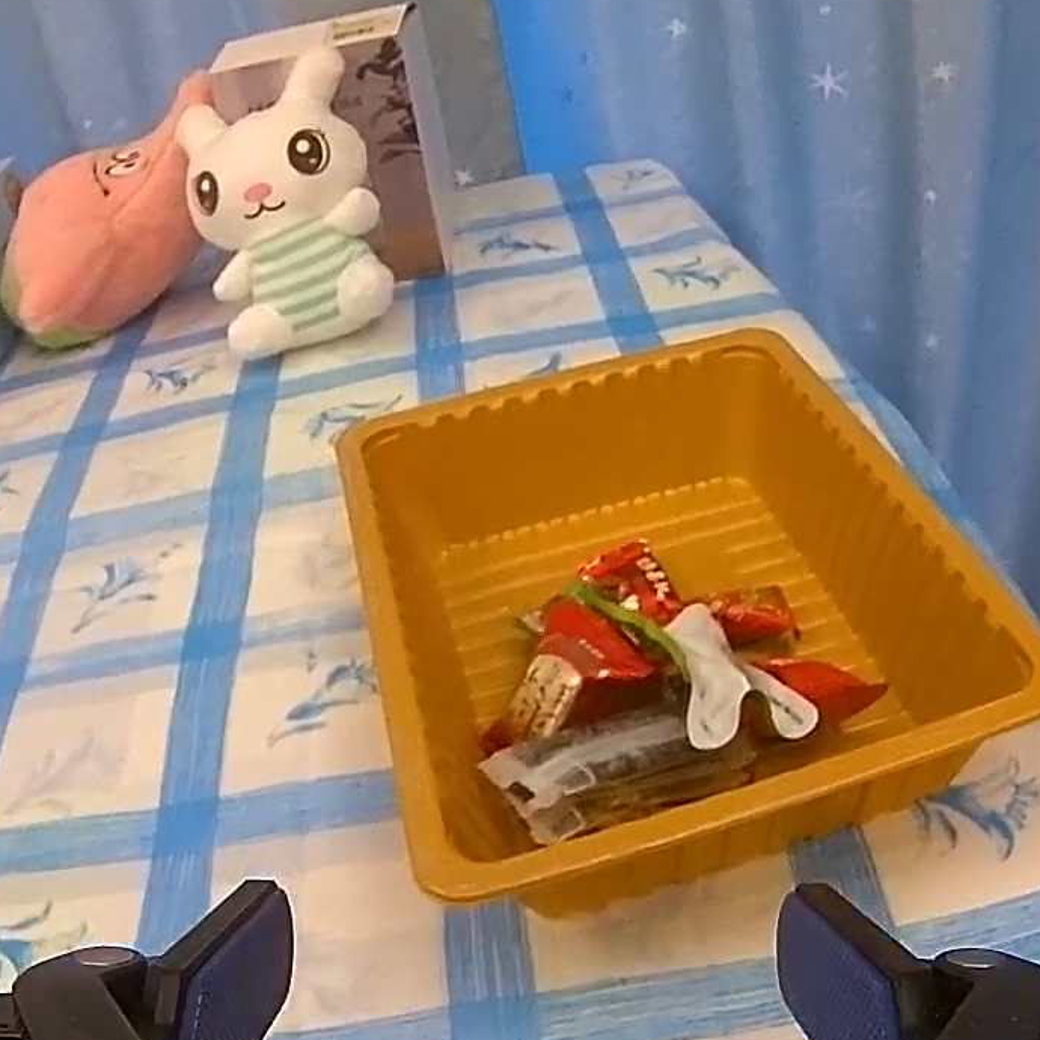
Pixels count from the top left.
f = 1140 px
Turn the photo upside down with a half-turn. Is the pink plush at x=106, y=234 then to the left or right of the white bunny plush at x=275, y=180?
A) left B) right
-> B) right
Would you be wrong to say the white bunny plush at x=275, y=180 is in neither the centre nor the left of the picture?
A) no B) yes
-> B) yes
